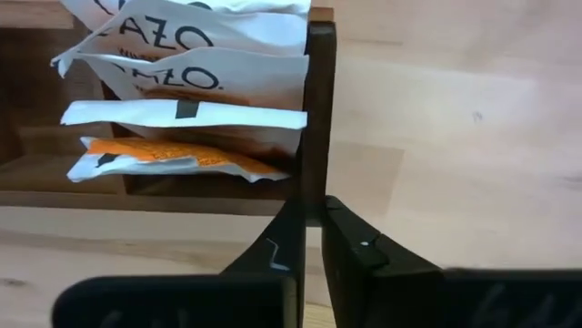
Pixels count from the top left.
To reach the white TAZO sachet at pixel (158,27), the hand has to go left.
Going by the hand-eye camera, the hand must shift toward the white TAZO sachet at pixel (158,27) up.
